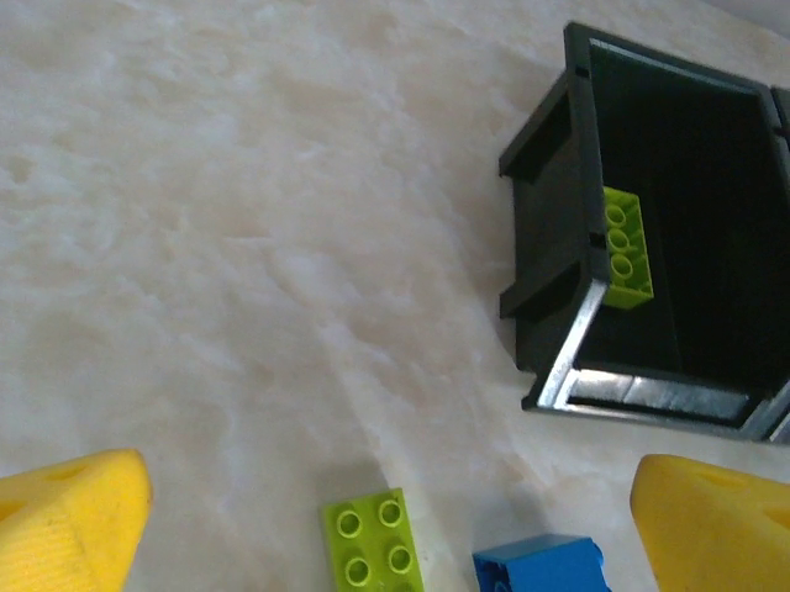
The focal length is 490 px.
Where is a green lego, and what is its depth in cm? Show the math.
Location: (365, 529)
Edge pixels: (332, 557), (412, 539)
Size in the image = √((412 − 332)² + (557 − 539)²) = 82 px
True size ≈ 3.1 cm
Distance from the camera = focal length × true size ÷ size in the image = 490 × 3.1 ÷ 82 = 18.5 cm
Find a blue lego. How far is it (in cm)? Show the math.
Location: (549, 561)
Edge pixels: (474, 563), (602, 563)
Size in the image = 602 − 474 = 128 px
True size ≈ 5.0 cm
Distance from the camera = focal length × true size ÷ size in the image = 490 × 5.0 ÷ 128 = 19.1 cm
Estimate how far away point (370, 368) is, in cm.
22.6
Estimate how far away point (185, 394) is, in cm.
20.2
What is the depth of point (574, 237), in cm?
19.1
